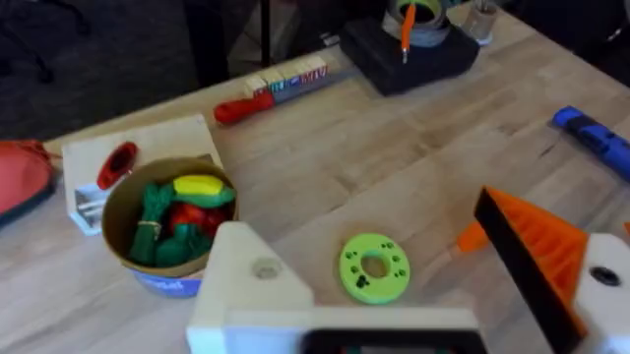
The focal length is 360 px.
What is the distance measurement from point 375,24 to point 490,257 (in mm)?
473

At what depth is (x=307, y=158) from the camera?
0.564m

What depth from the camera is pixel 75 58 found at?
2.016 metres

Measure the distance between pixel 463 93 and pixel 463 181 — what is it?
8.76 inches

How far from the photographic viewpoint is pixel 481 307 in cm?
44.9

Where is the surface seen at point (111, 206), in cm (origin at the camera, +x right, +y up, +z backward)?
(-21.2, -2.8, -37.8)

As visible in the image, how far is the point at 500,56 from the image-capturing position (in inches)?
31.20

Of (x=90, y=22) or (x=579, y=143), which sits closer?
(x=579, y=143)

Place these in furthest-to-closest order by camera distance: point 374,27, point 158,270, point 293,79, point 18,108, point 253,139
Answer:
point 18,108 > point 374,27 > point 293,79 > point 253,139 > point 158,270

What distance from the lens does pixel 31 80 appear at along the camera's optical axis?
1.886 m

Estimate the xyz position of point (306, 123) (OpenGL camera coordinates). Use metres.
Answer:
(-0.010, 0.097, -0.609)

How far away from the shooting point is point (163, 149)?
48.2cm

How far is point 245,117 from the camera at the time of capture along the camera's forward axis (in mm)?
603

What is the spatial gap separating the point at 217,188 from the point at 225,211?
46mm

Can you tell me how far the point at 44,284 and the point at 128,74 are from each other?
1.872 metres

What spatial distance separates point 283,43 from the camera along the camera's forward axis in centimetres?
164.9

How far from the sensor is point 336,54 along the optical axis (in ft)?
2.392

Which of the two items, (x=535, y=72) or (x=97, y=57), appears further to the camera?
(x=97, y=57)

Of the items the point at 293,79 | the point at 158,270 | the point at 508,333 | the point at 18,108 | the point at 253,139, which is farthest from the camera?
the point at 18,108

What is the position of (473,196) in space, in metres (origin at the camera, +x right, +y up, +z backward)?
(0.250, -0.024, -0.554)

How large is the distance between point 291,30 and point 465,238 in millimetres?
1497

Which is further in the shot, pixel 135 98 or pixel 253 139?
pixel 135 98

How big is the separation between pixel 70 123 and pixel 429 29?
1.784 m
